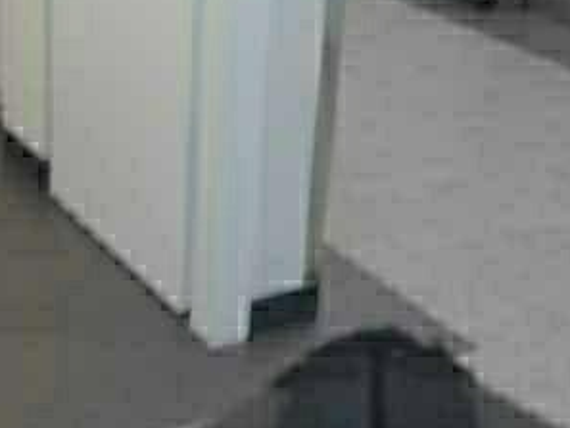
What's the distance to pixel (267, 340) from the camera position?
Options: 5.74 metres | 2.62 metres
2.62 metres
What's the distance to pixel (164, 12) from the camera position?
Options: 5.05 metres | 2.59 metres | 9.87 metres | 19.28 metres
2.59 metres
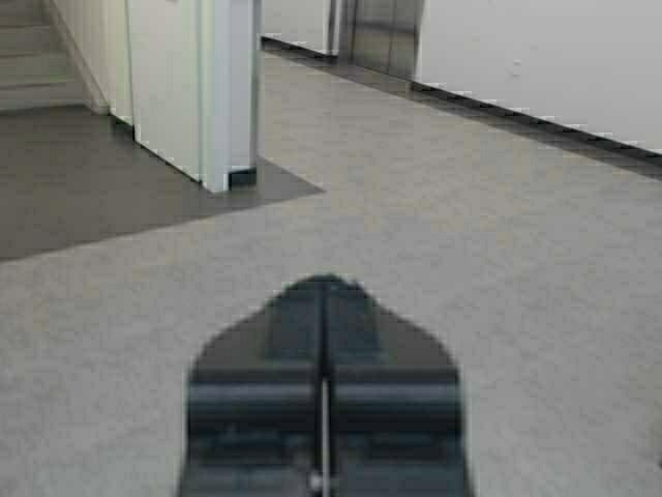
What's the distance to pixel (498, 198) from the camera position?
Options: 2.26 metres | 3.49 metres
3.49 metres
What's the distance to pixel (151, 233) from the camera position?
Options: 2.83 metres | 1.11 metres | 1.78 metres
2.83 metres
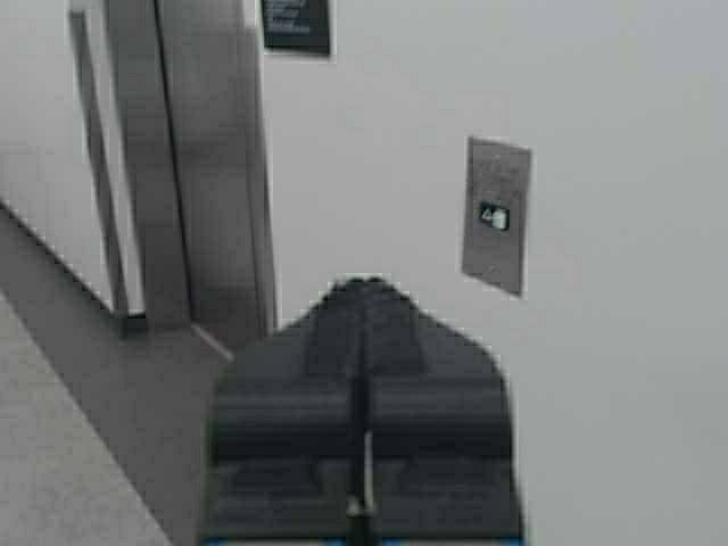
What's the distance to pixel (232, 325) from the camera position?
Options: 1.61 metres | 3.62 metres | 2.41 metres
2.41 metres
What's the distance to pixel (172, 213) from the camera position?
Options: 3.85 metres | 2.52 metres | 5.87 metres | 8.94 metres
2.52 metres
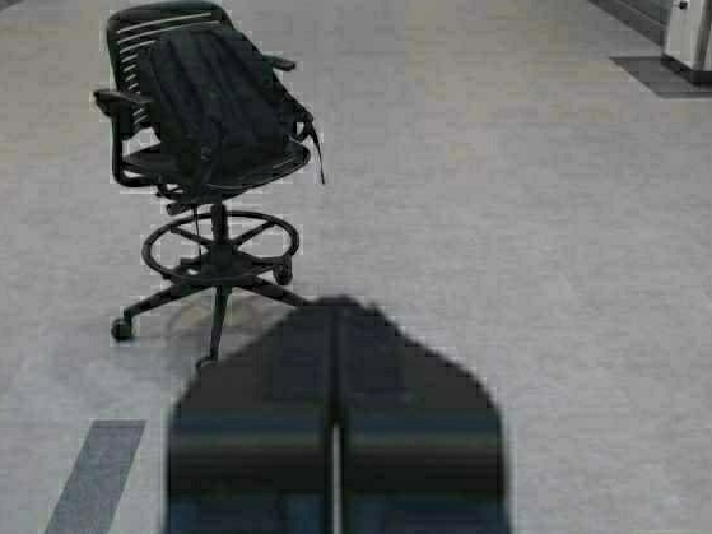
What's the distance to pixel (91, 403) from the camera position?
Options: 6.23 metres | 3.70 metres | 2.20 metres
2.20 metres
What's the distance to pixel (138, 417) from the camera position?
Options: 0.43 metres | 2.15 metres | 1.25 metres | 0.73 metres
2.15 metres
